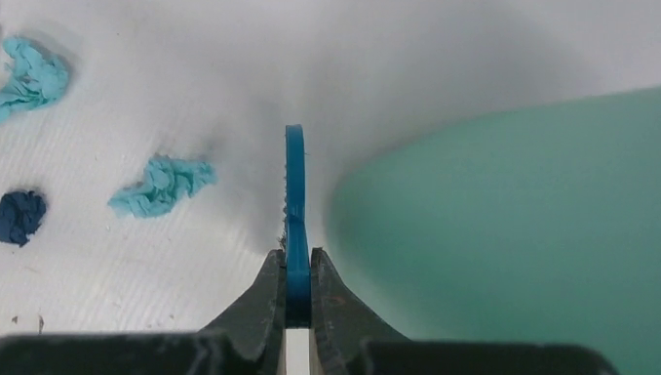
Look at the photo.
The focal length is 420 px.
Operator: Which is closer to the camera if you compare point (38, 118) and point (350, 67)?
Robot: point (38, 118)
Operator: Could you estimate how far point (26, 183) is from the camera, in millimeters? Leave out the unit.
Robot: 254
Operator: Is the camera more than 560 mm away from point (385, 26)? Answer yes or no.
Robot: no
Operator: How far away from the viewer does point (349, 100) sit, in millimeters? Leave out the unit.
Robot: 309
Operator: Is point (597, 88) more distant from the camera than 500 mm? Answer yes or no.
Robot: no
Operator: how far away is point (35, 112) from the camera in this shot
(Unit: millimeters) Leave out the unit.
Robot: 251
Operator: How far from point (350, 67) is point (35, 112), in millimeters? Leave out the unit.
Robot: 209
